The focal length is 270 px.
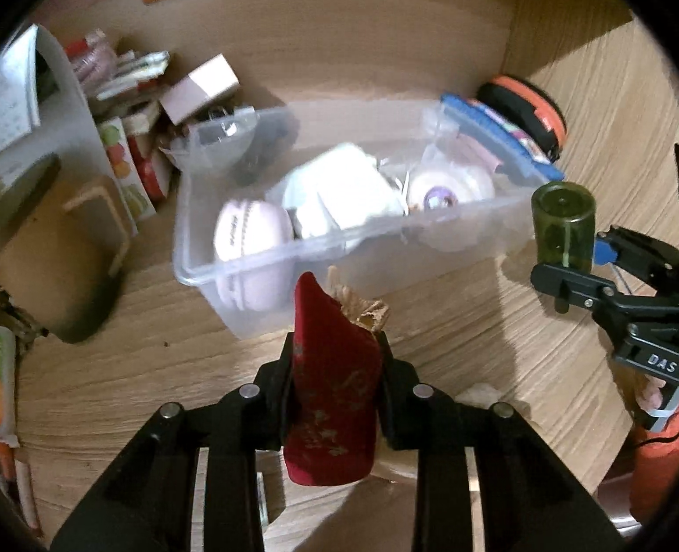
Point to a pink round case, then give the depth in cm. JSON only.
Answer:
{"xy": [249, 234], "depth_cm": 11.7}

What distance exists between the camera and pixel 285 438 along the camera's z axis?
6.8 cm

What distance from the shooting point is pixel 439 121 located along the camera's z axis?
24.6 centimetres

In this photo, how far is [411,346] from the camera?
0.515 feet

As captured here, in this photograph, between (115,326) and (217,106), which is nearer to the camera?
(115,326)

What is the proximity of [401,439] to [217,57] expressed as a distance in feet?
0.92

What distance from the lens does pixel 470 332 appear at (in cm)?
16.5

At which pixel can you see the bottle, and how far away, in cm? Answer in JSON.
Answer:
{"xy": [564, 228], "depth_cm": 9.6}

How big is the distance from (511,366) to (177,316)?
0.23 metres

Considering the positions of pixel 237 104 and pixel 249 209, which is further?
pixel 237 104

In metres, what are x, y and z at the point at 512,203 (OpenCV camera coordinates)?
(0.105, -0.043, 0.136)

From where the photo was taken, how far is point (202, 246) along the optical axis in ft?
0.36

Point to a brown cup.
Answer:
(61,260)

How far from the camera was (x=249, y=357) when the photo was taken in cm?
14.5

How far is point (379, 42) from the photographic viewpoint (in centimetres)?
24.0

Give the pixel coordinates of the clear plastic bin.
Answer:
(267, 260)

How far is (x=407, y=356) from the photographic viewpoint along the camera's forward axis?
6.03 inches

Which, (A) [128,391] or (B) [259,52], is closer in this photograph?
(A) [128,391]

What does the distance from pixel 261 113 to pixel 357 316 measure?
6.97 inches

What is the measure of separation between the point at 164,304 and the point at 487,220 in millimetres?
218

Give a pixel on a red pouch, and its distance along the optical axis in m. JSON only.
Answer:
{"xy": [334, 397], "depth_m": 0.084}

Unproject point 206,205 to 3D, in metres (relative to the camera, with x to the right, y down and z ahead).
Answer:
(-0.074, -0.039, 0.135)

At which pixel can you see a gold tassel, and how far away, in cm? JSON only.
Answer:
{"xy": [359, 305], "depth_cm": 11.7}
